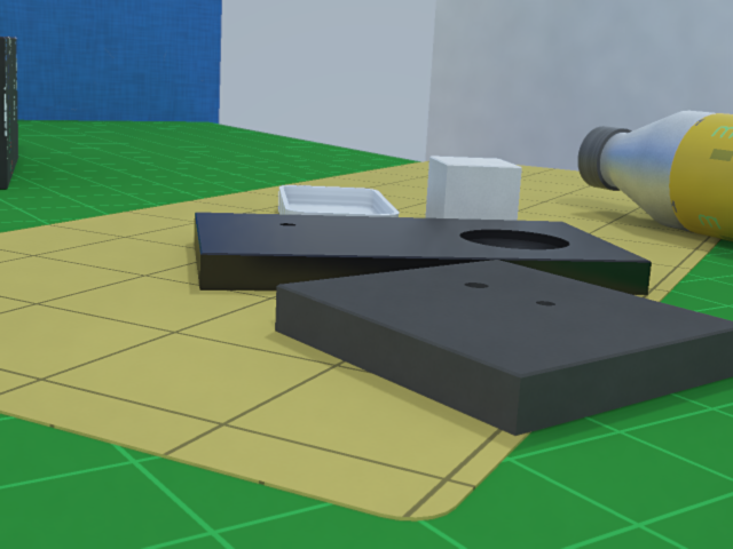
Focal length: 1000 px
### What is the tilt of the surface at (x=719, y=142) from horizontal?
Approximately 53°

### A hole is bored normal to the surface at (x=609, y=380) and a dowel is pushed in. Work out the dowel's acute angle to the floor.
Approximately 0°

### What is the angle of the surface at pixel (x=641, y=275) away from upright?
Approximately 0°

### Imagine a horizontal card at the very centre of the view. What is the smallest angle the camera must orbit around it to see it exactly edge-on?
Approximately 12°

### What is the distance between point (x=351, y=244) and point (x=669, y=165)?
Approximately 17.6 cm

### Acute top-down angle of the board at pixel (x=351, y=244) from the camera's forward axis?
Approximately 79°

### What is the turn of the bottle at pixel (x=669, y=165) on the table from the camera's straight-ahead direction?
Approximately 32°

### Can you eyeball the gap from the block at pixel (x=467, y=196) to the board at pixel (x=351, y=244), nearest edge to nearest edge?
Approximately 1.3 cm

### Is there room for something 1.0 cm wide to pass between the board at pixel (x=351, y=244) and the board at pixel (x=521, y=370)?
Nope

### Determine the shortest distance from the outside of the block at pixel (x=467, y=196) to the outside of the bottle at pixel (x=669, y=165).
Approximately 6.6 cm

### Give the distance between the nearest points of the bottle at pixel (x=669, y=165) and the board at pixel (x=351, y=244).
Approximately 6.8 cm

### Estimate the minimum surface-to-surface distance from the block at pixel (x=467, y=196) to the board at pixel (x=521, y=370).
Approximately 9.4 cm

